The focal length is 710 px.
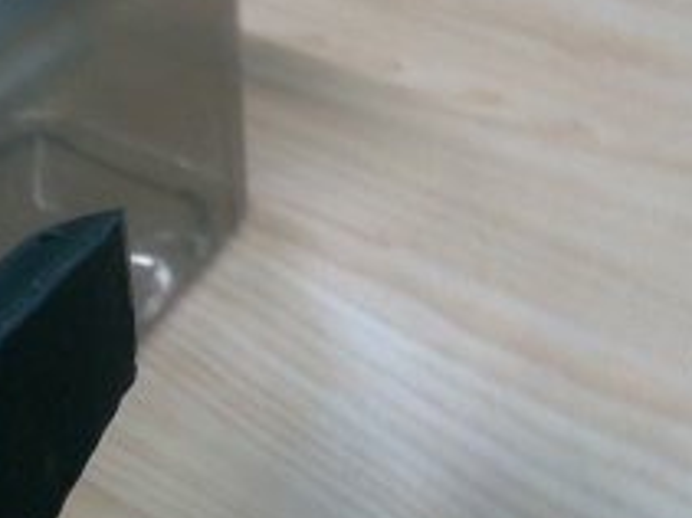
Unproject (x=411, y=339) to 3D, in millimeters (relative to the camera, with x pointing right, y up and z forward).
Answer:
(20, -25, 224)

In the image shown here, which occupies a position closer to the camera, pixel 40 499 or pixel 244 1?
pixel 40 499

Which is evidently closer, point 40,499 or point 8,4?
point 40,499

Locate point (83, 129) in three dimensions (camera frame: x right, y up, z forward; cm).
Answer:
(-6.4, 3.1, 17.1)

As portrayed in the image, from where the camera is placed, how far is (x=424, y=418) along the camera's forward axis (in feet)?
0.678

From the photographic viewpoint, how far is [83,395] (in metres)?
0.080

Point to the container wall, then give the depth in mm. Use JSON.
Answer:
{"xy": [152, 73], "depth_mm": 183}

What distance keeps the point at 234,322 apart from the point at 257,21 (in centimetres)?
17.9

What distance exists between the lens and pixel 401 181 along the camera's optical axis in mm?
268

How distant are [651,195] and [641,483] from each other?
0.113 metres

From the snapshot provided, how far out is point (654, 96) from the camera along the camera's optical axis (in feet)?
0.977

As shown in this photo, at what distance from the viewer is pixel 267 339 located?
0.226 meters

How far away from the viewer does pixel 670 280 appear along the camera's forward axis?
235 millimetres

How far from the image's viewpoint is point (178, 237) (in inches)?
9.01

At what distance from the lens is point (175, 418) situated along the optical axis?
0.209 m

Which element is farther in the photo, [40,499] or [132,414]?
[132,414]

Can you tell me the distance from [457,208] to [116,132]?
0.416 ft

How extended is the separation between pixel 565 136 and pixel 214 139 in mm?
143
